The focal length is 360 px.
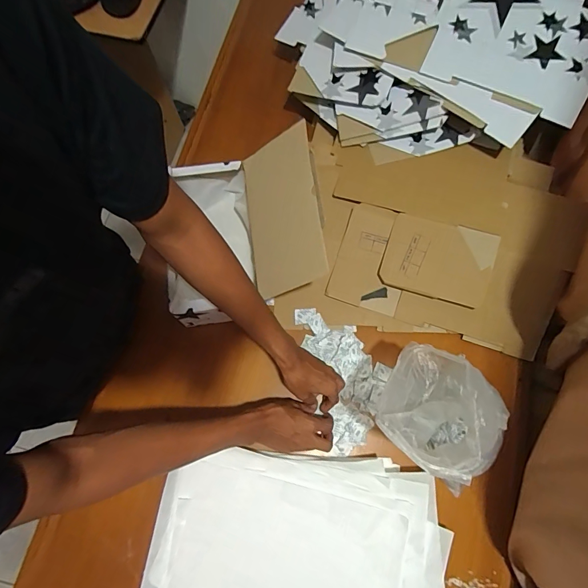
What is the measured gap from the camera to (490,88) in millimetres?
624

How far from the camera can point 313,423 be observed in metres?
0.569

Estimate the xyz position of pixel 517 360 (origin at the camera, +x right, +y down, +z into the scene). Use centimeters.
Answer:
(41.2, 12.3, 66.5)

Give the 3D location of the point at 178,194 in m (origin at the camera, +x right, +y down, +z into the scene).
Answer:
(-0.124, -0.107, 0.388)

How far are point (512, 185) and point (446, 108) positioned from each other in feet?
0.610

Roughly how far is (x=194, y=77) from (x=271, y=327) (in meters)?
1.414

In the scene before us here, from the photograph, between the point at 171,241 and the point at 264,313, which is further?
the point at 264,313

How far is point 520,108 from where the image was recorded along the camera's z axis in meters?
0.617

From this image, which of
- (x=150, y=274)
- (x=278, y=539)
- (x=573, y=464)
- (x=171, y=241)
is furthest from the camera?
(x=150, y=274)

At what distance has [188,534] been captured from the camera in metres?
0.566

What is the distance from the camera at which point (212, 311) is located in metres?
0.606

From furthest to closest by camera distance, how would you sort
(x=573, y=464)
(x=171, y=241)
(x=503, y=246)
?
1. (x=503, y=246)
2. (x=573, y=464)
3. (x=171, y=241)

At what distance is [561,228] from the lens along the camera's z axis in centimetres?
63.7

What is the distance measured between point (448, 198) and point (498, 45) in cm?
26.5

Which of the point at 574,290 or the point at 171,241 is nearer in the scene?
the point at 171,241

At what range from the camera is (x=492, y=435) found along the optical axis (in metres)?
0.449

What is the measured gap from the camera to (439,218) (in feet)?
2.138

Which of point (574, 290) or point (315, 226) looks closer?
point (315, 226)

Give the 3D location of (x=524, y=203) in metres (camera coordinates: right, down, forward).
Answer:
(0.416, -0.163, 0.652)

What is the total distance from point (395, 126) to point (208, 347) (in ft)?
1.795

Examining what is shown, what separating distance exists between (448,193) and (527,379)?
0.374 m

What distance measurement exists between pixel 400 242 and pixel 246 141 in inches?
18.11

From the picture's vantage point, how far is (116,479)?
1.325 ft
